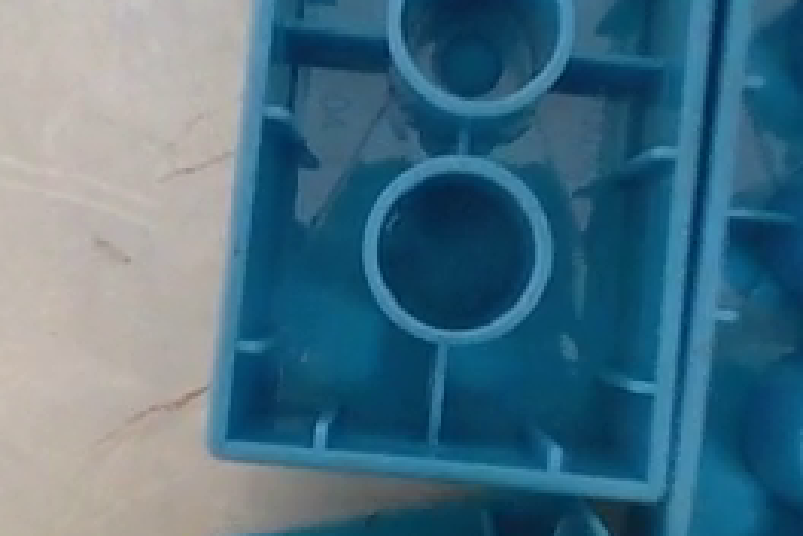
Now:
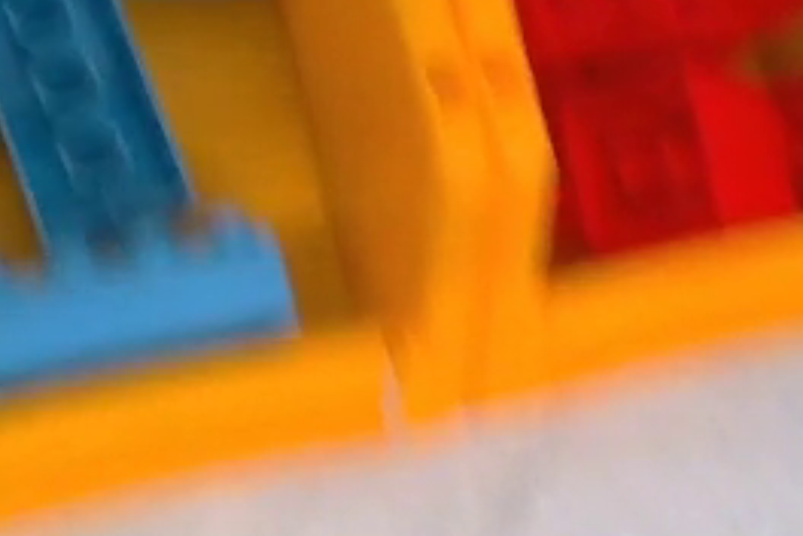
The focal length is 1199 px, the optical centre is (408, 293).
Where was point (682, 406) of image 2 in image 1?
out of view
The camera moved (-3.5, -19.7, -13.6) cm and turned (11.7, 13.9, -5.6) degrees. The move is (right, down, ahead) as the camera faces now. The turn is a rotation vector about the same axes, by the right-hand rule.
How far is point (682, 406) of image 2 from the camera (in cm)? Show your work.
Match in image 1: out of view, so can't triangulate
Depth ~ 28.9 cm
